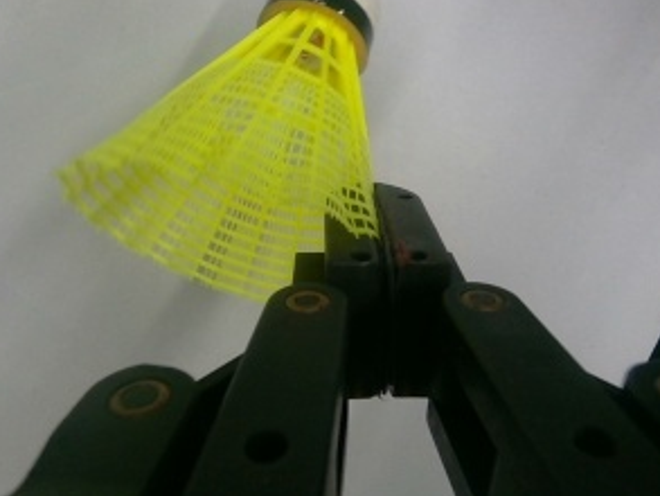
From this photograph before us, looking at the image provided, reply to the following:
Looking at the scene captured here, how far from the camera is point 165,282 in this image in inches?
6.02

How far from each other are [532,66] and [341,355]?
0.500 feet

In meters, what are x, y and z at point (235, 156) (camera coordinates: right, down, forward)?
(-0.021, -0.020, 0.109)

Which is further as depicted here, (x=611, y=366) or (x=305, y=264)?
(x=611, y=366)

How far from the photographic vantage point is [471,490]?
0.237 feet

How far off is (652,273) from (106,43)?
214 mm

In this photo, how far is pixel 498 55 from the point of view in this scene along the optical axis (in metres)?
0.172

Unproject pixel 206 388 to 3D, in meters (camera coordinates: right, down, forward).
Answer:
(-0.016, 0.019, 0.065)

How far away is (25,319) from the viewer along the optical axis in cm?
14.5

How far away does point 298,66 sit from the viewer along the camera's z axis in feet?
0.352

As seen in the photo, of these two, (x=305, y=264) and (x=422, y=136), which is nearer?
(x=305, y=264)

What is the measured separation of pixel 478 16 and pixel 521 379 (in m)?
0.147

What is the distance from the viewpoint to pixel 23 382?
14.6cm

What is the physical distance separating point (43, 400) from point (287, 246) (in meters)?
0.095

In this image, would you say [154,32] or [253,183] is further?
[154,32]

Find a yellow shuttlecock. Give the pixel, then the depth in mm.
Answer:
(237, 179), 111 mm

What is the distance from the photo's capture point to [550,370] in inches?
2.46

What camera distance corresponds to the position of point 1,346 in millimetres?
144
